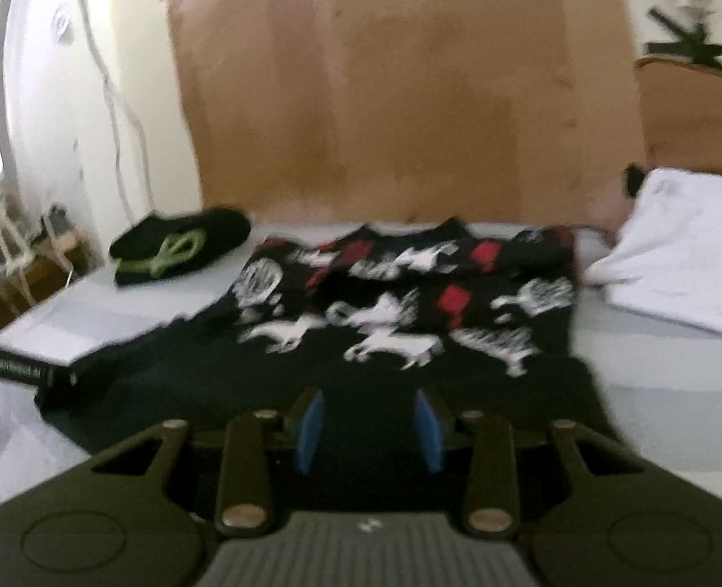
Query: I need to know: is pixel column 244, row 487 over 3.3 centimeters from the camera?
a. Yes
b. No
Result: a
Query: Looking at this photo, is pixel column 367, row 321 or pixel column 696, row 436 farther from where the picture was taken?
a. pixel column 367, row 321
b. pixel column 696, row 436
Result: a
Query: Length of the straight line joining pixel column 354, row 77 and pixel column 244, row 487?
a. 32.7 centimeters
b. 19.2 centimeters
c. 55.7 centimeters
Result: c
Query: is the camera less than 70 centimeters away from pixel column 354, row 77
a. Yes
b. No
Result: a
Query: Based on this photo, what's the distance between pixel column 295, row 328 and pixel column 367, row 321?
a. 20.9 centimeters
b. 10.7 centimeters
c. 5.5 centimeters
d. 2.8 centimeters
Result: c
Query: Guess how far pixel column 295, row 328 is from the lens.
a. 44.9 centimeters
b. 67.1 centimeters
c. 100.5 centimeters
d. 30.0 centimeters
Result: d
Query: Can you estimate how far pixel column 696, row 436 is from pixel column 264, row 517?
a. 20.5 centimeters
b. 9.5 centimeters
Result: a
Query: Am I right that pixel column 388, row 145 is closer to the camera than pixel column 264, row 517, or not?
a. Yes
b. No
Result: b
